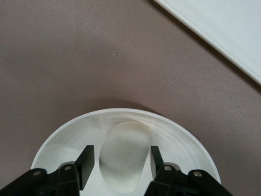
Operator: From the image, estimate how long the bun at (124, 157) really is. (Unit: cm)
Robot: 6.2 centimeters.
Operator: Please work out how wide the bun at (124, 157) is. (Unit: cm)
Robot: 4.2 centimeters.
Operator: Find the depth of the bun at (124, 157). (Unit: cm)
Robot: 13.6 centimeters.
